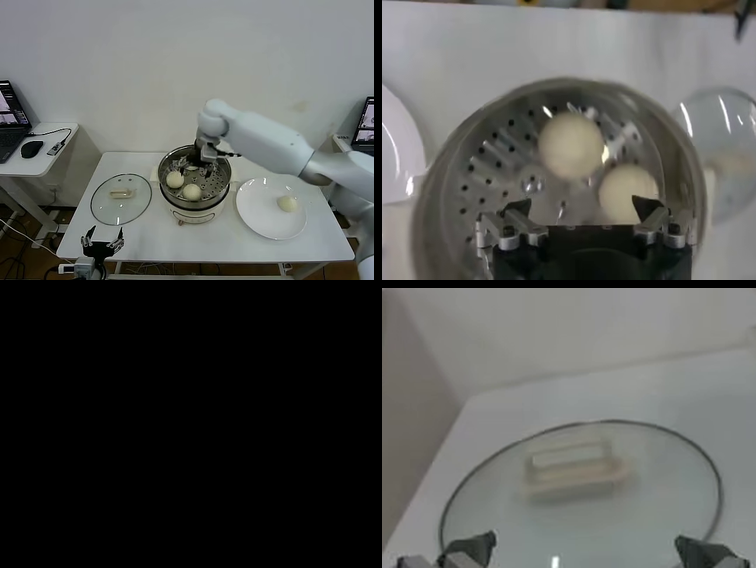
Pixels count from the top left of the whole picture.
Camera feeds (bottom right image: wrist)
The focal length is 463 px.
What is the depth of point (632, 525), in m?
0.418
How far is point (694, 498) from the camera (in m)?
0.429
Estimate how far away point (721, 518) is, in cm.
40.4
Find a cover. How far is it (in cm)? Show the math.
Location: (581, 500)
Opposite edges: (448, 500), (720, 504)
Size in the image = sqrt((720 - 448)**2 + (504 - 500)**2) = 272 px
Actual size ~ 28.5 cm
Depth = focal length * actual size / size in the image = 463 * 28.5 / 272 = 48.5 cm
